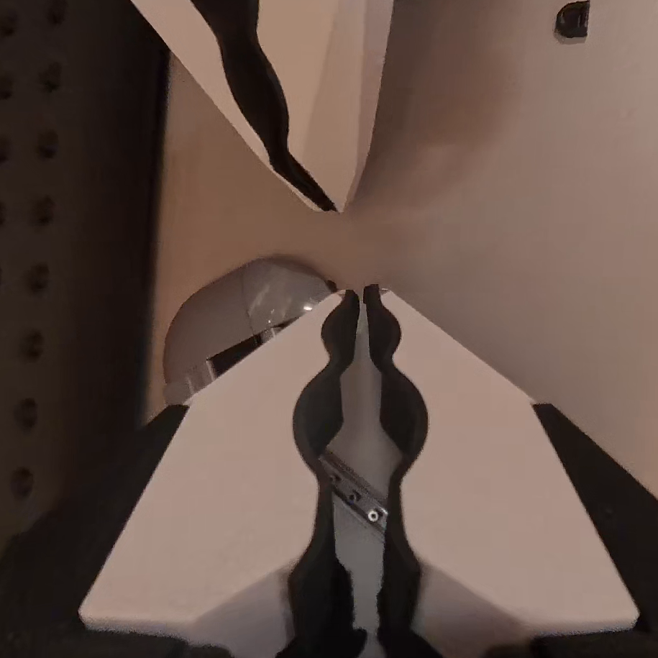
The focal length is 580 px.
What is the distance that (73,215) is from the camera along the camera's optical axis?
7.49 inches

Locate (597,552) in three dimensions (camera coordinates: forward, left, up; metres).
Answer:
(0.068, -0.033, -0.028)

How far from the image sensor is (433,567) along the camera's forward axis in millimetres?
68

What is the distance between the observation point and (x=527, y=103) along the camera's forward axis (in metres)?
0.154

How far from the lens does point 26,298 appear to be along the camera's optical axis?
19.6cm

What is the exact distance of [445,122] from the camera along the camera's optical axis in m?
0.163

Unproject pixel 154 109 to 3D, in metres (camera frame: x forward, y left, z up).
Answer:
(0.199, 0.057, 0.072)

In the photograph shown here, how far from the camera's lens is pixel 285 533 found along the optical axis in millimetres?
72

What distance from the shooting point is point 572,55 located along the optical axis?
0.150 meters

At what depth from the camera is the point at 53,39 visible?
199 mm

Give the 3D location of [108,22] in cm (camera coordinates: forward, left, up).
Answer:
(19.4, 6.9, 9.7)

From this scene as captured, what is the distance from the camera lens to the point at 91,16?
0.193 meters
